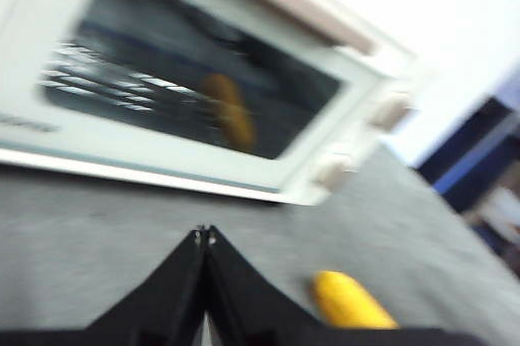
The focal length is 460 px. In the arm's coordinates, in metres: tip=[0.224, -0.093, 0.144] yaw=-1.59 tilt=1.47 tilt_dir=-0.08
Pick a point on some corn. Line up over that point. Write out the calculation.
Corn: at (350, 303)
Going straight down, the gripper lands: below the picture
Error right in the picture ≈ 0.206 m
Error up in the picture ≈ 0.178 m
Picture right, in the arm's axes = (cos(yaw), sin(yaw)) = (cos(-1.59), sin(-1.59)) = (-0.019, -1.000)
Picture up, in the arm's axes = (-sin(yaw), cos(yaw)) = (1.000, -0.019)
Move = error right × picture right + error up × picture up = 0.206 × (-0.019, -1.000) + 0.178 × (1.000, -0.019) = (0.174, -0.209) m
New position = tip + move = (0.224, -0.093) + (0.174, -0.209) = (0.398, -0.302) m
Distance to move = √(0.174² + (-0.209)²) = 0.272 m
Lined up before moving (within 0.02 m)? 0.272 ≥ 0.02, so no
